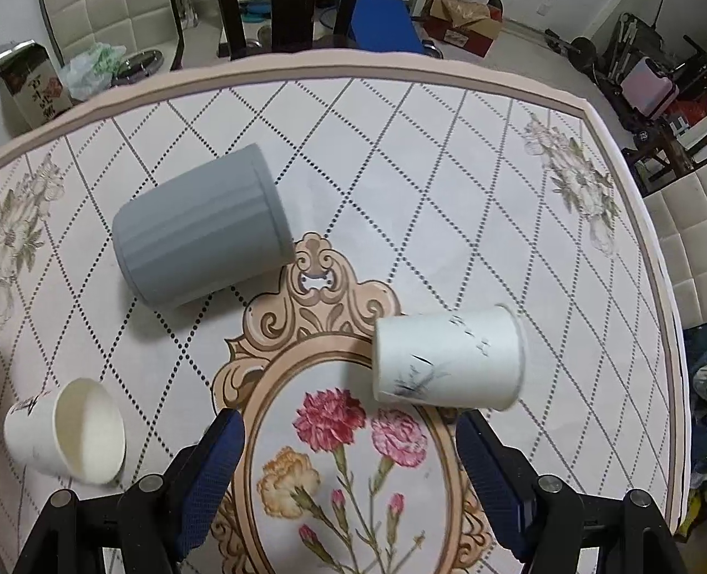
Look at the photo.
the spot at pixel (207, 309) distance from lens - 0.231 m.
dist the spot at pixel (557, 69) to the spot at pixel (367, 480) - 2.672 m.
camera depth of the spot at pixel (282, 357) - 0.229 m.
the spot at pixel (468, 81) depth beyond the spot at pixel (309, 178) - 0.074 m.
